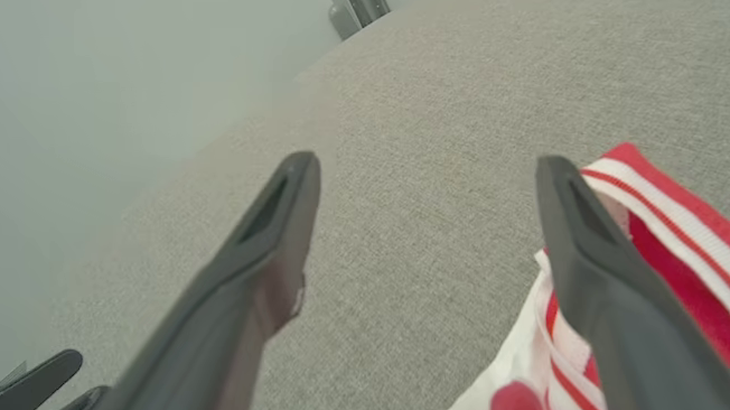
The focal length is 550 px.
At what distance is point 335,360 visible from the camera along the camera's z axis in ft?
0.854

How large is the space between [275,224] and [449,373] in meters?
0.156

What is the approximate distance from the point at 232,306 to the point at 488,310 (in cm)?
17.5

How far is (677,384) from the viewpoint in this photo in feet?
0.216

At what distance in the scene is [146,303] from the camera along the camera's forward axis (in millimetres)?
366

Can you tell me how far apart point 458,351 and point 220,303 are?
0.169 m

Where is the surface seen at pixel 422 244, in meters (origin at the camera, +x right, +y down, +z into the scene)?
(0.029, 0.019, 0.282)

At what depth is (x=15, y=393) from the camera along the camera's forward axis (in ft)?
0.784

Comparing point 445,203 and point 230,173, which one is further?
point 230,173

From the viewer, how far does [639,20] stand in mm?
348

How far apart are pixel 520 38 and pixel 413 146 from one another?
13.1 centimetres

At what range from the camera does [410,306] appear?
0.260 meters

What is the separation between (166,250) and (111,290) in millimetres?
45

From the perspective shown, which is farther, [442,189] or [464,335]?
[442,189]

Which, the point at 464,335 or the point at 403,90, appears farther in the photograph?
the point at 403,90

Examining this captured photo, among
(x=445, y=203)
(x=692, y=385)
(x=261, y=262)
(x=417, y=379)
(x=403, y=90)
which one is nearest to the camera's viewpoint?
(x=692, y=385)

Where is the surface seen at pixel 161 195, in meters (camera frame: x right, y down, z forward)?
(-0.168, -0.009, 0.473)

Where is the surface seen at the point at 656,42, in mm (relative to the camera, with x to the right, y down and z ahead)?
(182, -101, 322)

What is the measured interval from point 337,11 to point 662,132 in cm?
83.4

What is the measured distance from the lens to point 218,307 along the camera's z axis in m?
0.079

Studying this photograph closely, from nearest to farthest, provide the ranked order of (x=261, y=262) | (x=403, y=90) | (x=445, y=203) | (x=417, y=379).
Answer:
(x=261, y=262) → (x=417, y=379) → (x=445, y=203) → (x=403, y=90)

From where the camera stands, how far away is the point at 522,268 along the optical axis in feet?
0.798

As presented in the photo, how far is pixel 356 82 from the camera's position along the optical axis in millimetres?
458
